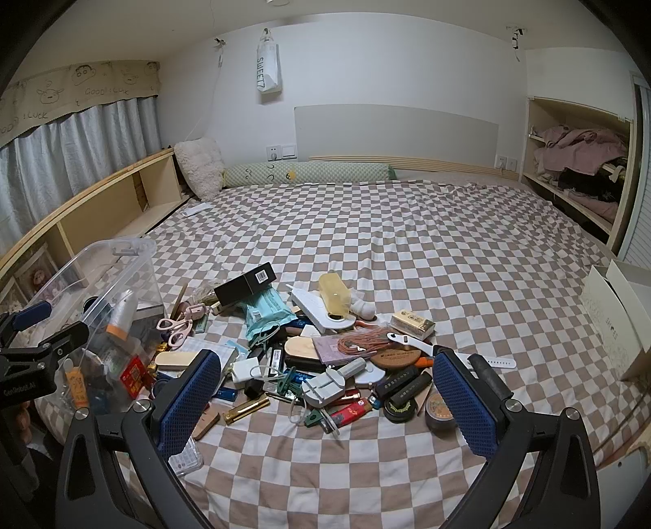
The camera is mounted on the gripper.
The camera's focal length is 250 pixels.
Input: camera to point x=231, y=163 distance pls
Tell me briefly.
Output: It's 125.8 centimeters away.
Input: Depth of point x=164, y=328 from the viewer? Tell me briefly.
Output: Roughly 42.4 centimeters from the viewpoint.
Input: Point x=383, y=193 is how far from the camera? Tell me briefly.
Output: Looks like 102.6 centimeters.
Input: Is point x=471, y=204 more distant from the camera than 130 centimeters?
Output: no
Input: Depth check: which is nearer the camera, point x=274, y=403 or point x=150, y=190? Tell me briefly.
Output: Point x=274, y=403 is closer.
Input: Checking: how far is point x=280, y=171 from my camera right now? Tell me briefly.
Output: 118.7 centimeters, roughly.
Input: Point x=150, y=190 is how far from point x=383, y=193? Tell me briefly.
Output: 116.5 centimeters
